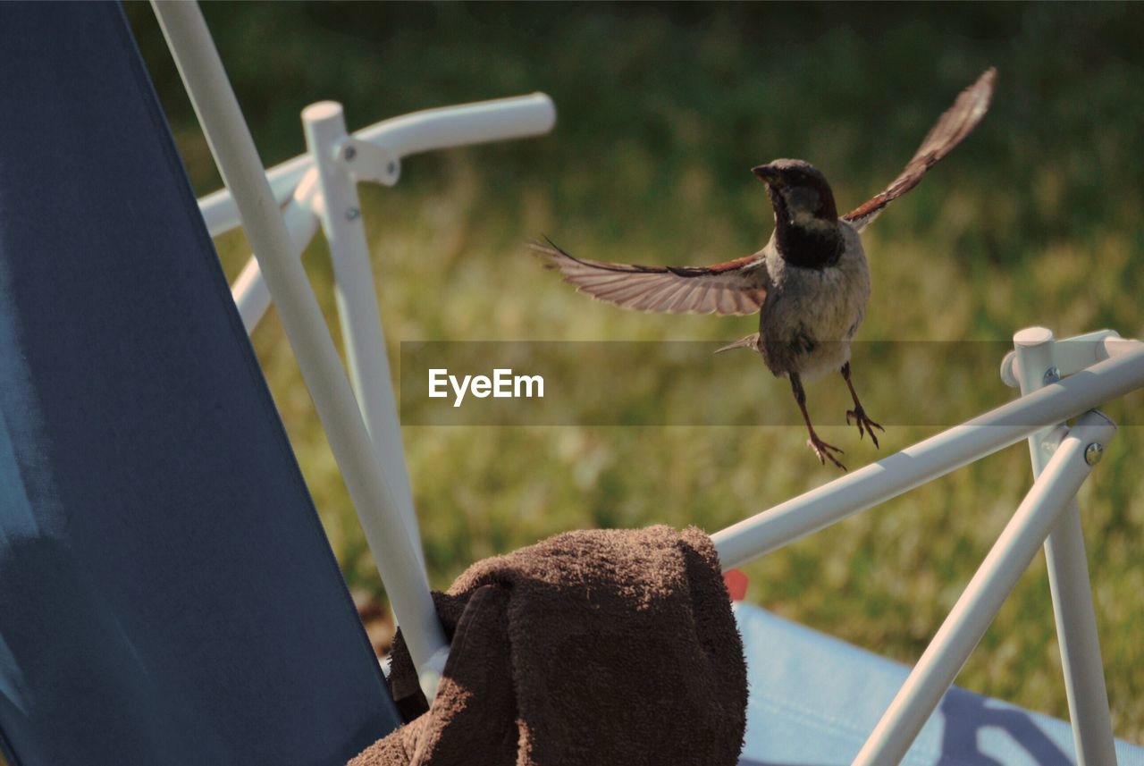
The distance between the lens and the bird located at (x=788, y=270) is 849 millimeters.
